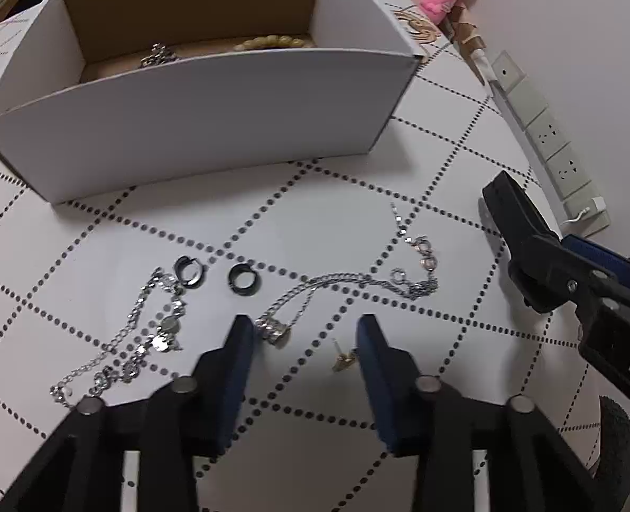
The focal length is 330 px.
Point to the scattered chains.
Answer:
(422, 288)

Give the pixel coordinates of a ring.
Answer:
[273,330]

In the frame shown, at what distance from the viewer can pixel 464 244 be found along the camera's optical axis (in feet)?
0.546

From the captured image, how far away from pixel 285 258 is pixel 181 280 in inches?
1.85

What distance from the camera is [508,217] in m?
0.149

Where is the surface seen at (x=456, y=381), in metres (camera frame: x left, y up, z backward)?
(-0.070, -0.062, -0.141)

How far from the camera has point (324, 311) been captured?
14.0 cm

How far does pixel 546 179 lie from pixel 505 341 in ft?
1.975

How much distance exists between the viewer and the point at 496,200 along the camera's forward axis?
157mm

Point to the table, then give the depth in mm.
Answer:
(37, 281), 115 mm

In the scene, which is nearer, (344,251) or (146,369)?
(146,369)

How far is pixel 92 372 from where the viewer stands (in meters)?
0.110

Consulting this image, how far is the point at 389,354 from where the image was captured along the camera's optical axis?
95 mm

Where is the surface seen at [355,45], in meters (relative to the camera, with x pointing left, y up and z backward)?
(-0.023, 0.112, -0.146)

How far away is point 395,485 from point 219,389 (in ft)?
0.341

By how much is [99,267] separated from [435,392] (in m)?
0.142

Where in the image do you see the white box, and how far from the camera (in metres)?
(195, 128), 0.116 metres

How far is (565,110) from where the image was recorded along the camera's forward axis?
45.3 centimetres

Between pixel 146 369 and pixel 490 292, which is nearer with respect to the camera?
pixel 146 369

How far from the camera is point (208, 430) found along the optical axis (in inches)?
2.59

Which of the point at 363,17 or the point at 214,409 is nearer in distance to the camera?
the point at 214,409
